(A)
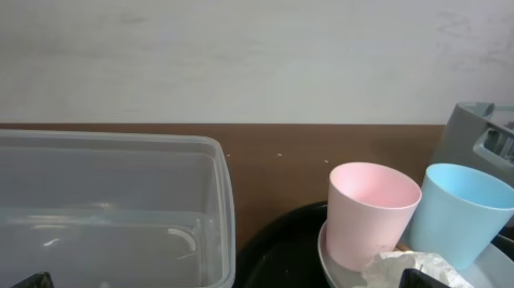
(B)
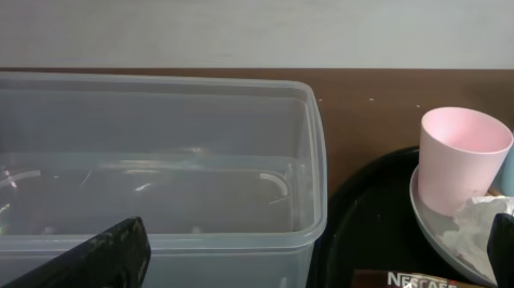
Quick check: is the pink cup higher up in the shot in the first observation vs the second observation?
no

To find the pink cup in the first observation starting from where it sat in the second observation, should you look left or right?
left

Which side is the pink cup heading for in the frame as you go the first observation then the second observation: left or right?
right

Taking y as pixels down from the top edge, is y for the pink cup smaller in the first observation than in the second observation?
no

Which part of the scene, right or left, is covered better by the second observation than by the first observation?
left

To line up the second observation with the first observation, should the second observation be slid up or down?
down

